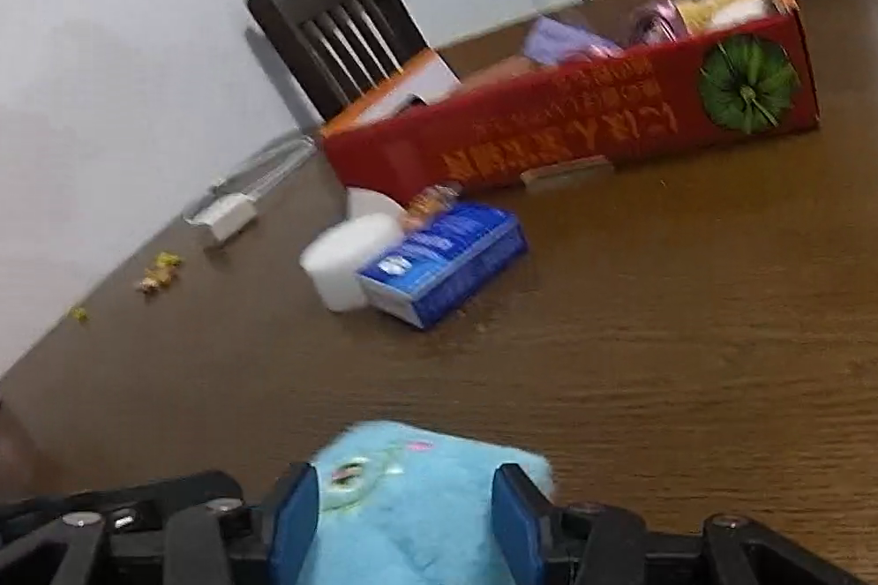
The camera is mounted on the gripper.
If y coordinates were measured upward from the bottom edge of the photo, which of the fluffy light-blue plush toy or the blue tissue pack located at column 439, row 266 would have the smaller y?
the fluffy light-blue plush toy
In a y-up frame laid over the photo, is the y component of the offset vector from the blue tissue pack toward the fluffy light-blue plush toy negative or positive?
negative
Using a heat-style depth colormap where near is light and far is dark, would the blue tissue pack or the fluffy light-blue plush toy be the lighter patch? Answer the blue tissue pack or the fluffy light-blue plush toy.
the fluffy light-blue plush toy
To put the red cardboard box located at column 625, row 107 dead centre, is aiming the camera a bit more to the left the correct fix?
no
